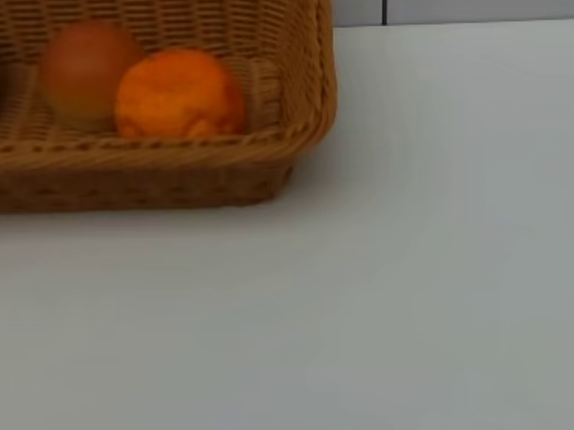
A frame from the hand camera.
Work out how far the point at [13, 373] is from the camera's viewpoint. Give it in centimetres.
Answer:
47.1 centimetres
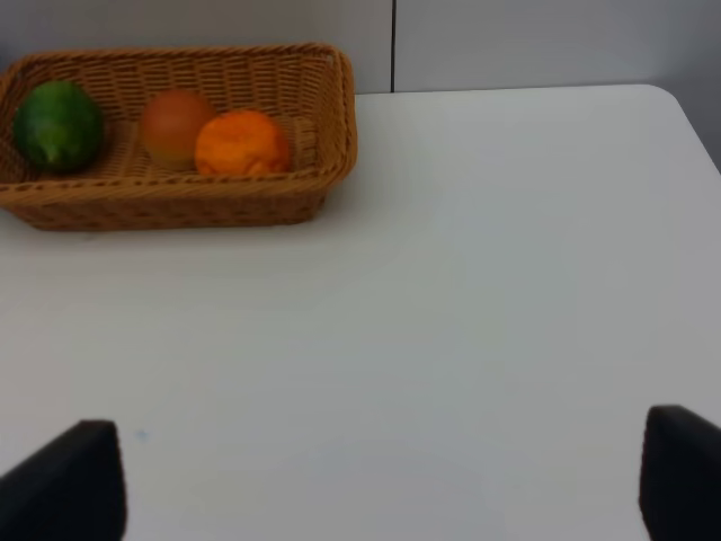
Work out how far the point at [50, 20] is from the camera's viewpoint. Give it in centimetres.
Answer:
60.4 centimetres
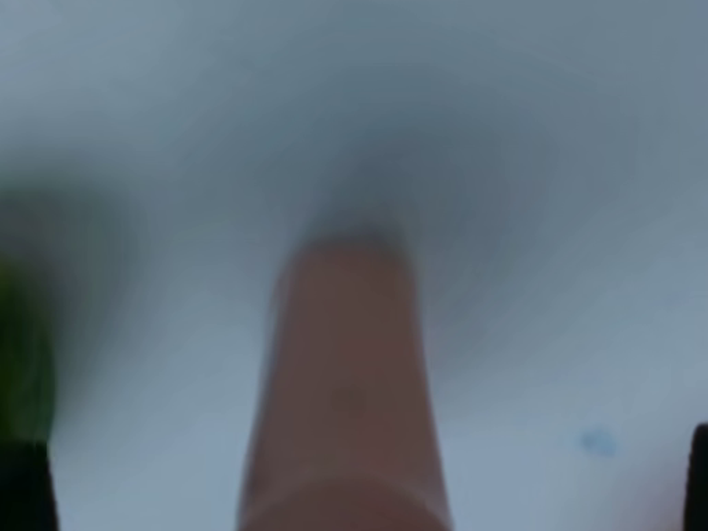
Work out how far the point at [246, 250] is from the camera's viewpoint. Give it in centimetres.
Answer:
17.4 centimetres
